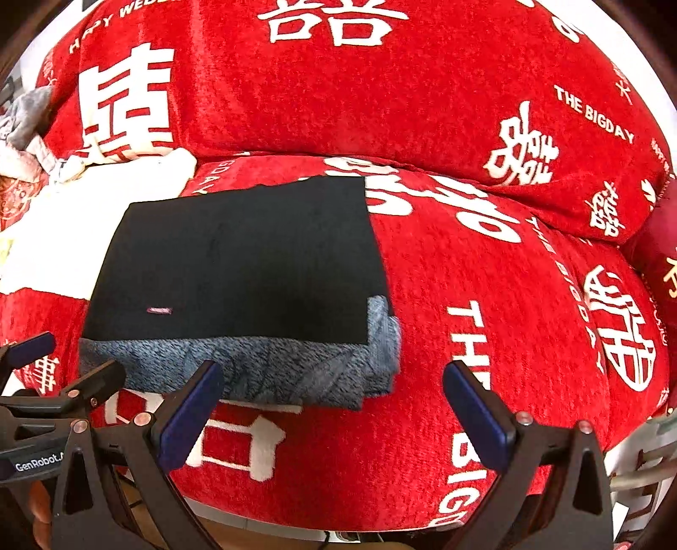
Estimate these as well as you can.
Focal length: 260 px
Let me know whether the sofa near <423, 105> is farther from the camera than 60 centimeters. (Y/N)
N

dist point <291, 316> to the sofa near <423, 105>? Reply in plain English.
~40.1 centimeters

What's the camera depth reading for point <302, 470>? Reply in plain English.
Its depth is about 16.8 centimeters.

Kindly provide the distance between point <407, 338> and point <271, 276>. Reply in plain English.
Around 13.3 centimeters.

Tell me how far into the scene point <407, 338> sits, measured from the camera. Reply in plain English.
Its depth is about 22.7 centimeters.

